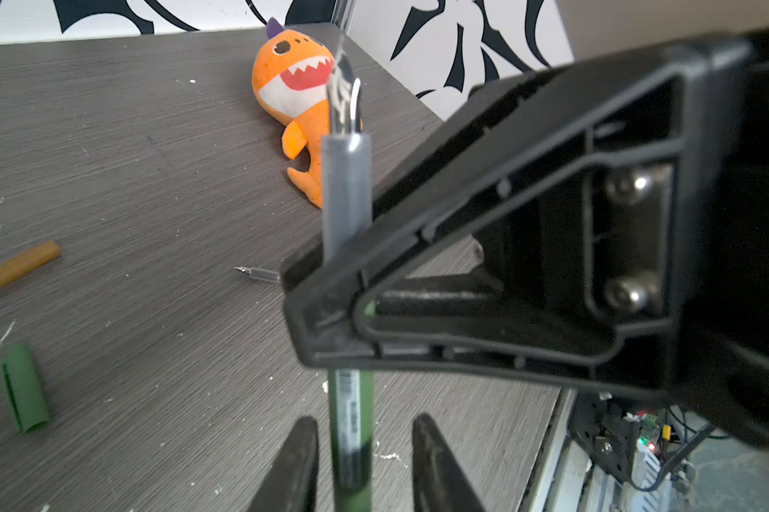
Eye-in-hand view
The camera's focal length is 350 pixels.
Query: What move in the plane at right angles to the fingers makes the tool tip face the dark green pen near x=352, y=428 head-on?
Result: 0.1cm to the left, then 1.6cm up
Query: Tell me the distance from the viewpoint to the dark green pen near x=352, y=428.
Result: 8.0cm
